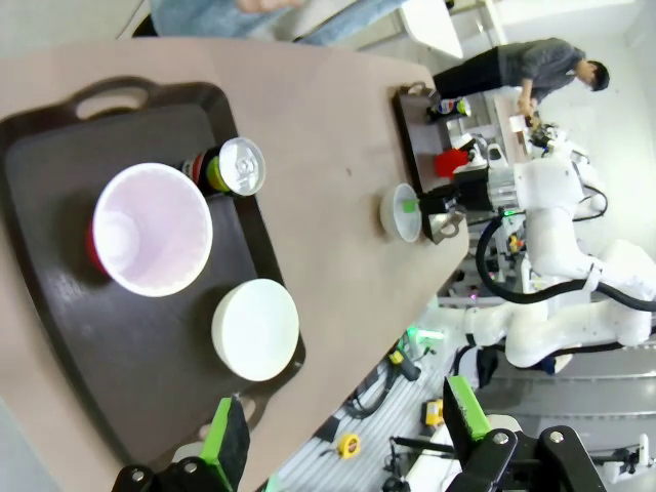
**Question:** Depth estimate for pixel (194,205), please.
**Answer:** 0.285 meters

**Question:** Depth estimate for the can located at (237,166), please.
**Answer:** 0.328 meters

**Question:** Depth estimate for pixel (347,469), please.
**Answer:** 0.823 meters

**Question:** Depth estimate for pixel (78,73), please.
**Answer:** 0.285 meters

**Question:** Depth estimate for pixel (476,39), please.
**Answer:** 3.542 meters

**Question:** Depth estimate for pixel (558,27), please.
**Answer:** 2.881 meters

